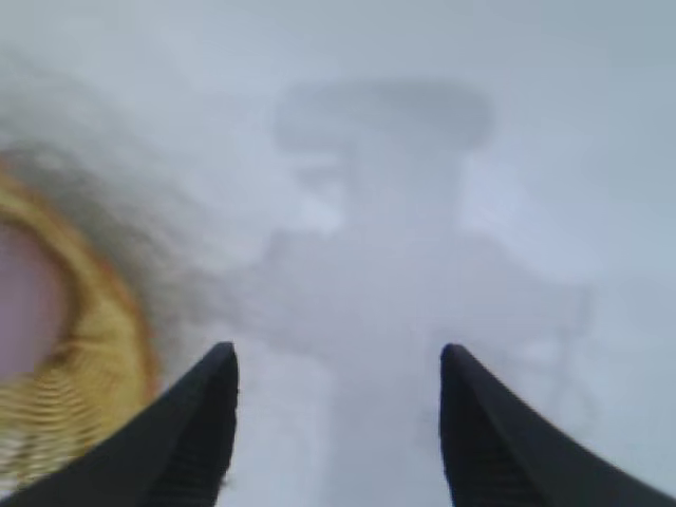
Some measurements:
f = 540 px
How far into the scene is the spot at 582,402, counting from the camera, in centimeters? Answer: 21.6 cm.
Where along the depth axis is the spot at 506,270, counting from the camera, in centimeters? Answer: 21.2 cm.
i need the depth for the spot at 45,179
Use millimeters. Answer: 220 mm.
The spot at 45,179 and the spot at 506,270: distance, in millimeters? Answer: 187 mm.
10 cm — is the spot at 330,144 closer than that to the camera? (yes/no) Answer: No.
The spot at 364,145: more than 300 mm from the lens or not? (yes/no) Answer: No.
